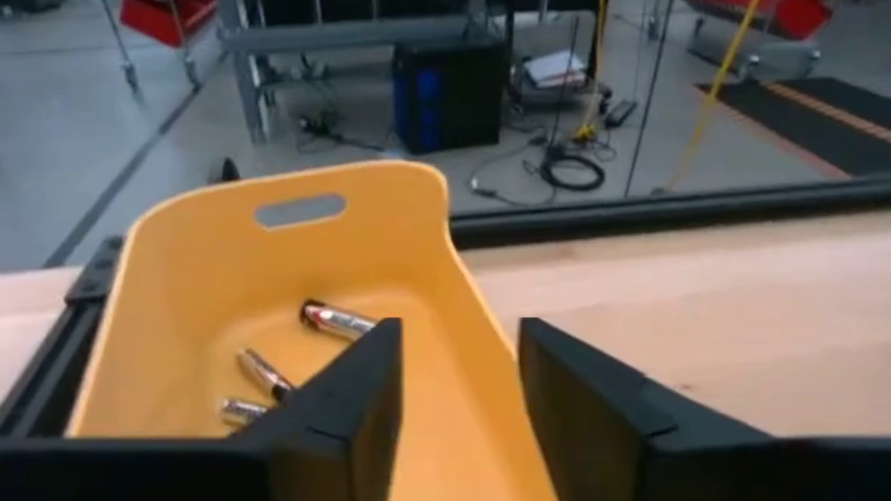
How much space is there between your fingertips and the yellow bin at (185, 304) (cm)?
Around 16.7 centimeters to the yellow bin at (185, 304).
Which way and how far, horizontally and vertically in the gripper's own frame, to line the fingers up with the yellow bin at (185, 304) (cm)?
You'd move 11.8 centimeters left and 4.4 centimeters down.
